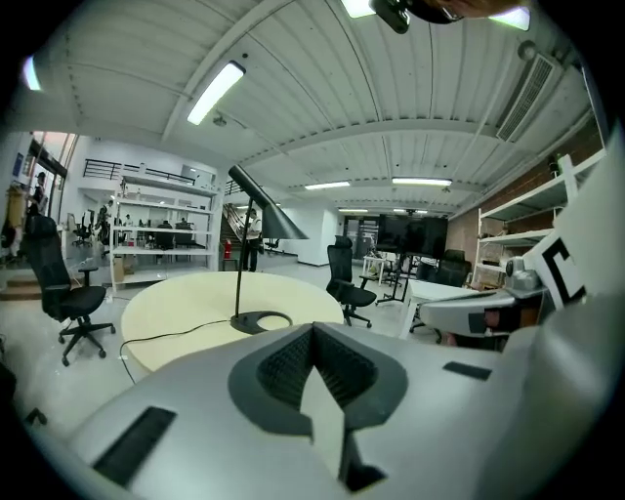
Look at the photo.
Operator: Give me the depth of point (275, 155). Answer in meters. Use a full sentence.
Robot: Measured from the camera, point (275, 155) is 2.7 meters away.
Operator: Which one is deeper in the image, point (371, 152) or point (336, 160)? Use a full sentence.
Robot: In this photo, of point (336, 160) and point (371, 152), the more distant one is point (336, 160).
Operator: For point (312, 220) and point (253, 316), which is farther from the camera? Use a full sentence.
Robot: Between point (312, 220) and point (253, 316), the greater distance from the camera belongs to point (312, 220).
